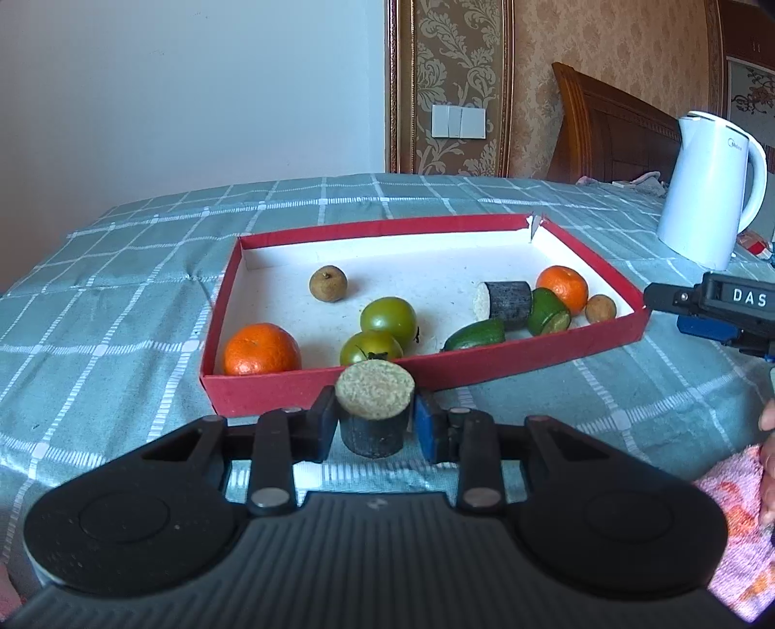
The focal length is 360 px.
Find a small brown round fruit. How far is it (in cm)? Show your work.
Position in the image: (328, 283)
Edges: (309, 284), (347, 284)
Size in pixels = 347 − 309 = 38 px
Actual size ≈ 2.9 cm
Depth = focal length × actual size ÷ size in pixels = 360 × 2.9 ÷ 38 = 27.5 cm
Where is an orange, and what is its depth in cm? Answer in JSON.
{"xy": [260, 349], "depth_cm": 18.2}
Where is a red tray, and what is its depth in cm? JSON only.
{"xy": [290, 387], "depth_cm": 17.5}
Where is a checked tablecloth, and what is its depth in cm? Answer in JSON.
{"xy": [121, 309], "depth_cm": 27.8}
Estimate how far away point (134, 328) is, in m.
0.25
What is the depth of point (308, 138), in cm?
80.9
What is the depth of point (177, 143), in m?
0.71
